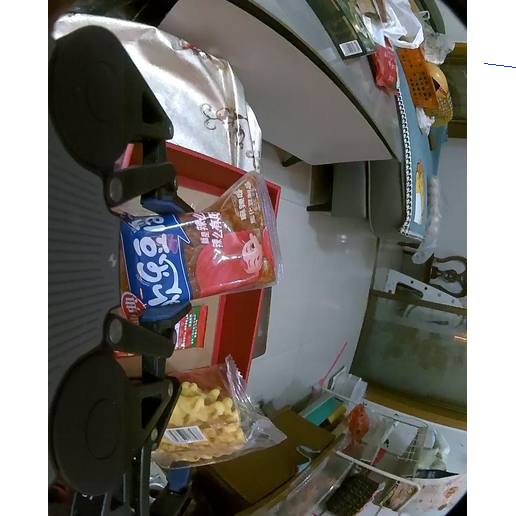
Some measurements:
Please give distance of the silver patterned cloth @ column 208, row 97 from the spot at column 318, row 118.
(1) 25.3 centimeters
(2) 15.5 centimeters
(1) 25.3 centimeters
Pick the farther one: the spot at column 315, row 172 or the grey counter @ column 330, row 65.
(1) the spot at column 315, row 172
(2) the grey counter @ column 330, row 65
(1) the spot at column 315, row 172
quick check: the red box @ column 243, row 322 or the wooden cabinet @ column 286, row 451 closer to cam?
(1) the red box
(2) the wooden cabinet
(1) the red box
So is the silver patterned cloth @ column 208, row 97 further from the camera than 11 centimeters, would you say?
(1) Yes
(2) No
(1) Yes
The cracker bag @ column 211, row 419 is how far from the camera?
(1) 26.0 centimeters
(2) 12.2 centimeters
(2) 12.2 centimeters
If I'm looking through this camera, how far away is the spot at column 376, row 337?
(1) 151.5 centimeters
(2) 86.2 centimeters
(1) 151.5 centimeters
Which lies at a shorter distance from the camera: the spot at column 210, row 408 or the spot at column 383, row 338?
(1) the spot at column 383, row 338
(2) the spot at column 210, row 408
(2) the spot at column 210, row 408
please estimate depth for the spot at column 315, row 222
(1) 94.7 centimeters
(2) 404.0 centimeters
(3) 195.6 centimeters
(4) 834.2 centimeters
(1) 94.7 centimeters
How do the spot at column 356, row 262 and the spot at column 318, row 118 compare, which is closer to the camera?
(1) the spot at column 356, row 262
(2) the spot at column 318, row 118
(2) the spot at column 318, row 118
